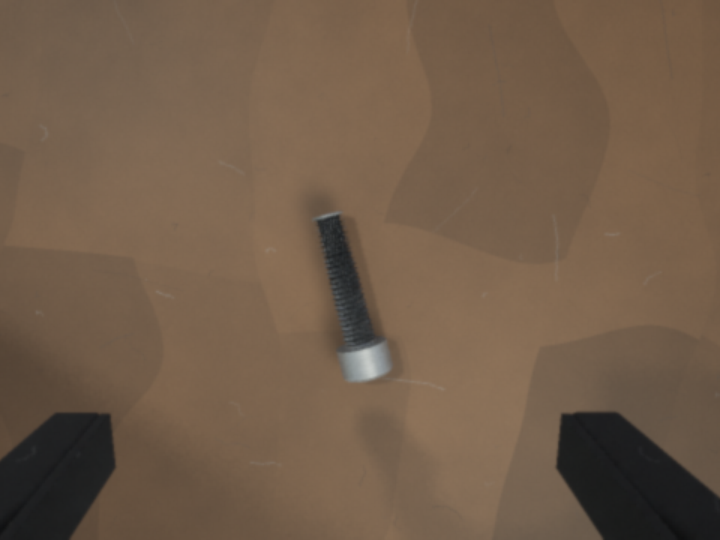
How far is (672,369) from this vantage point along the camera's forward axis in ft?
0.732

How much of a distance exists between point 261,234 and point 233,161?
29mm

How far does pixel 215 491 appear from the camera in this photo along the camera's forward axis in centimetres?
22.1

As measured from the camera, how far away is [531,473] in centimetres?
22.5

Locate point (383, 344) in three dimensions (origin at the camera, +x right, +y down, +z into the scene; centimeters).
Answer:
(0.8, 2.6, 20.4)

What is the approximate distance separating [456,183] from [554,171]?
35 millimetres

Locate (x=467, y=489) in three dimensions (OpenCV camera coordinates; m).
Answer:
(0.041, 0.084, 0.225)

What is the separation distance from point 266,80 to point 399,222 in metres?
0.071

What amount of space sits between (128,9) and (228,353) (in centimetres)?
13.1

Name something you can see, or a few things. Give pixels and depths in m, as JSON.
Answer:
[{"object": "bolt", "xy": [353, 314], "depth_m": 0.204}]

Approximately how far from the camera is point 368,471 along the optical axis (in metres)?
0.223

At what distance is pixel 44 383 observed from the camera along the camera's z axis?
0.215 metres

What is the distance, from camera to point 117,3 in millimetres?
204

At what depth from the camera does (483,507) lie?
0.740ft

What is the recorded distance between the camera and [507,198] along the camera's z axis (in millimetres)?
215
